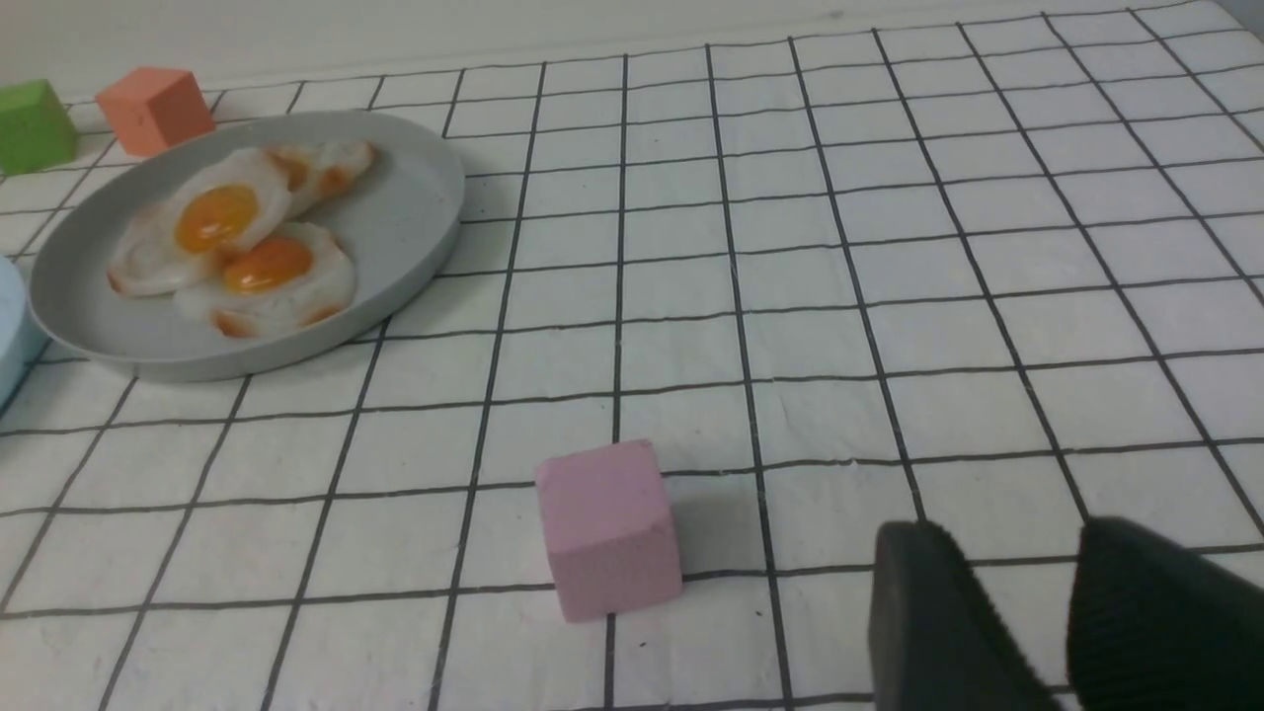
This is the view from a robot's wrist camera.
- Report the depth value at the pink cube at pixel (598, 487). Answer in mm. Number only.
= 249
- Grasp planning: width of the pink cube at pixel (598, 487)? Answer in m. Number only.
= 0.034
